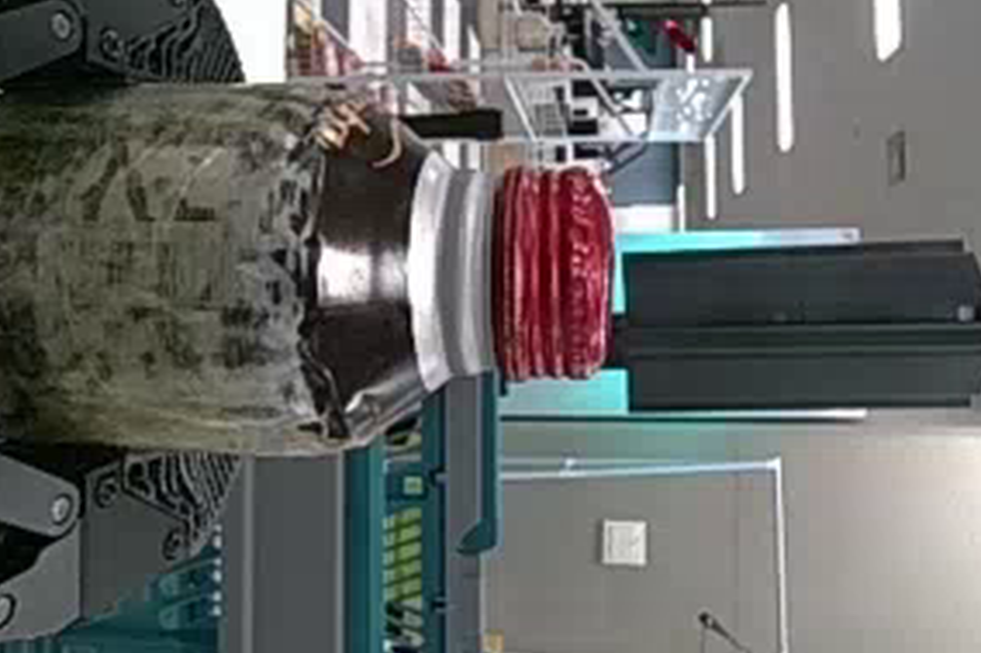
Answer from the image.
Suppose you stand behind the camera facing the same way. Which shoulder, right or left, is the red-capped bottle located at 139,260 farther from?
Right.
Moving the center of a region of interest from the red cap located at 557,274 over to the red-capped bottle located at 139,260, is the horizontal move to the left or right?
Left.
